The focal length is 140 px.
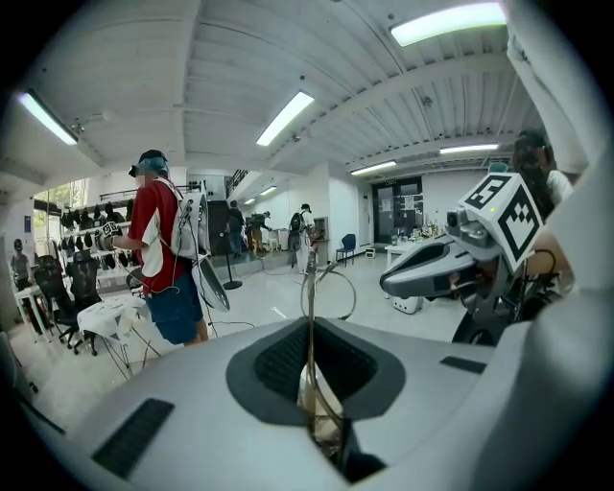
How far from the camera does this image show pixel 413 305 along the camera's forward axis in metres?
1.351

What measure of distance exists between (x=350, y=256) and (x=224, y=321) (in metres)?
3.503

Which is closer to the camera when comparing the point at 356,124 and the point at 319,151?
the point at 356,124

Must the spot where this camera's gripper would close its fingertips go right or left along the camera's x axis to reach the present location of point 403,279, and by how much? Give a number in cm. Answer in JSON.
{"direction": "right", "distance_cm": 10.0}

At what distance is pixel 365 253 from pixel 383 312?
3311 millimetres

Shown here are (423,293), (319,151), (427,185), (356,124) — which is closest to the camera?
(423,293)

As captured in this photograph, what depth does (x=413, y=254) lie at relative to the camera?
15.6cm

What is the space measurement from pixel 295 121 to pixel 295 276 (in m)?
2.927

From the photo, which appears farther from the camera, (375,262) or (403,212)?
(403,212)

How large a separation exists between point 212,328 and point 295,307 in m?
1.062

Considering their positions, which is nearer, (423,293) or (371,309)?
(423,293)

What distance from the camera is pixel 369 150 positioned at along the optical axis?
9.275ft

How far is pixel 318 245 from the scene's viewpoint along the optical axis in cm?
360.3

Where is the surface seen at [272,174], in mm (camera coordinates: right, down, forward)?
(-955, -2053, 3749)

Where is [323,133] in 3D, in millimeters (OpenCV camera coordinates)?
(316, -2122, 2285)

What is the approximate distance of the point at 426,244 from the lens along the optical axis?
0.154 m

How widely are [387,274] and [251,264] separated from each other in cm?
349.9

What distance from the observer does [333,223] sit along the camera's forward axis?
369.4 cm

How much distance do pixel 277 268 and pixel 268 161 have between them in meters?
2.776

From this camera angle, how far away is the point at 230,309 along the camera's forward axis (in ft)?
5.878

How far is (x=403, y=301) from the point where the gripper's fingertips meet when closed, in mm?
1854

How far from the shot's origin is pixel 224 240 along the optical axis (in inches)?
96.93

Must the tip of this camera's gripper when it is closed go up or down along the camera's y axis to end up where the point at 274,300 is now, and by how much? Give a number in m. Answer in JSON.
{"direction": "down", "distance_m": 0.760}

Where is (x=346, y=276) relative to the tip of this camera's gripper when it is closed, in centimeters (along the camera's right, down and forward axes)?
(80.4, 55.7, 272.9)

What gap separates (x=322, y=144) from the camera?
2666mm

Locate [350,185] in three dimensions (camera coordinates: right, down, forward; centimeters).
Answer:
(132.5, -185.9, 407.1)

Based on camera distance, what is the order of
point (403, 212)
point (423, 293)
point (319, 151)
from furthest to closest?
point (403, 212)
point (319, 151)
point (423, 293)
